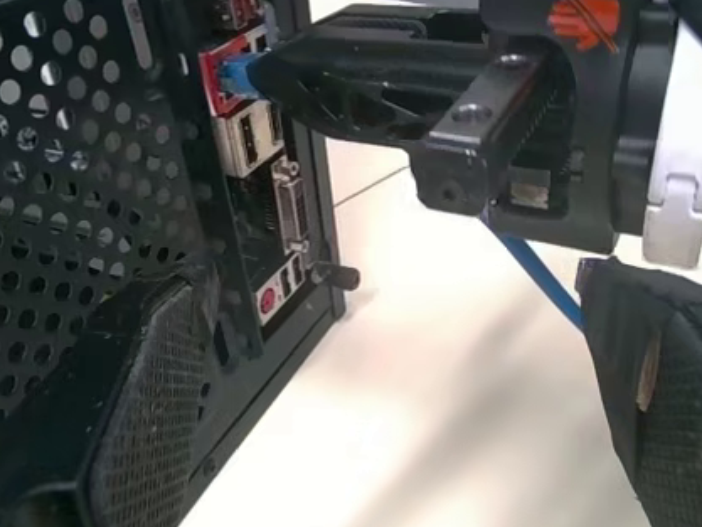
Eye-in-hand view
Operator: I need to know: is the spot at pixel 115,78 nearer the camera than the spot at pixel 576,167 is?
Robot: no
Operator: Could you figure out which of the spot at pixel 660,243 and the spot at pixel 228,457 is farther away?
Robot: the spot at pixel 228,457
Operator: What is the depth value of the spot at pixel 15,265? A rough figure will do.
Robot: 6 inches
Operator: What's the camera's distance to the spot at pixel 117,273? A rough figure will do.
Robot: 7 inches
Operator: Depth estimate for the spot at pixel 255,431, please. A rough figure will do.
Robot: 10 inches
Operator: How far from the spot at pixel 576,167 is the spot at pixel 255,431? A rough figure will do.
Robot: 7 inches
Operator: Determine the distance from the spot at pixel 660,243 to the spot at pixel 117,273. A rough figure will do.
Robot: 5 inches
Operator: how far is the spot at pixel 228,457 from the spot at pixel 115,78 in real life
A rough figure will do.
Robot: 6 inches
